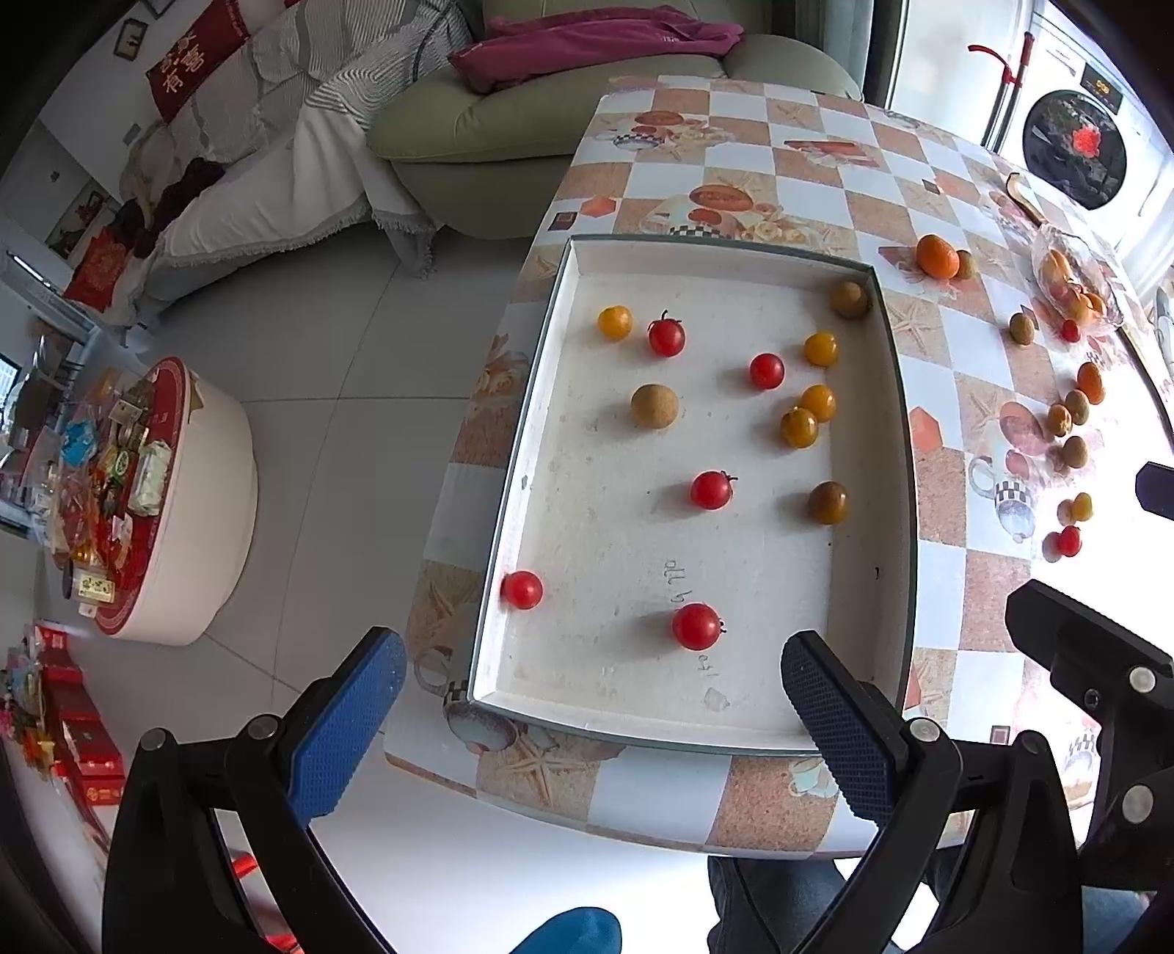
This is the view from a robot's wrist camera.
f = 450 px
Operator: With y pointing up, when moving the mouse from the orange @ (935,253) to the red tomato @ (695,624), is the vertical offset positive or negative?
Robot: negative
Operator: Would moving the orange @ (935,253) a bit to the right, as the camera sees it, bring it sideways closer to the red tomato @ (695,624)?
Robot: no
